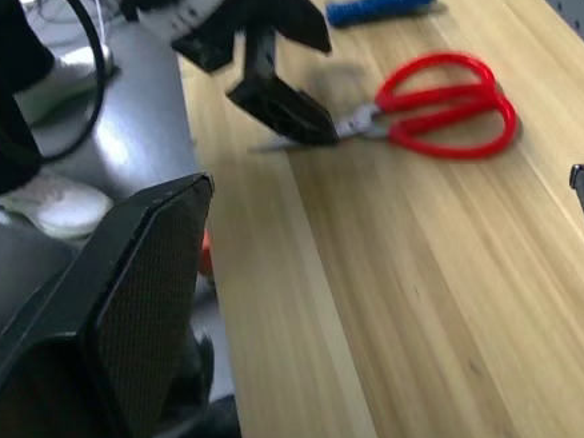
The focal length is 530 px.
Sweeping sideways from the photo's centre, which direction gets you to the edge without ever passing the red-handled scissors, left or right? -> Left
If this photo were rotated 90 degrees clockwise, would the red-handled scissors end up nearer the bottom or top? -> Bottom
